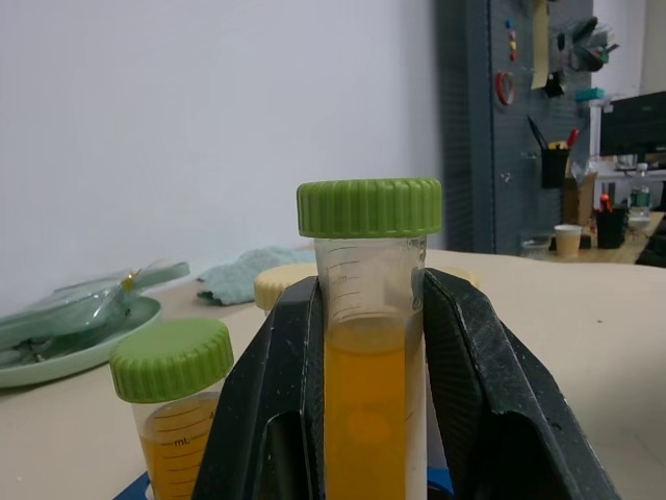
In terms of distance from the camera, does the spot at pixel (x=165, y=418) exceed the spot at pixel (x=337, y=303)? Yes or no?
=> Yes
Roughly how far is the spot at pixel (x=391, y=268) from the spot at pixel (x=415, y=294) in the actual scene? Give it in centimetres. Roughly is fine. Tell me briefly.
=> About 1 cm.
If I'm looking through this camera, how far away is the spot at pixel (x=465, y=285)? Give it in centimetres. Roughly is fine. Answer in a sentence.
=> The camera is 9 cm from the spot at pixel (x=465, y=285).
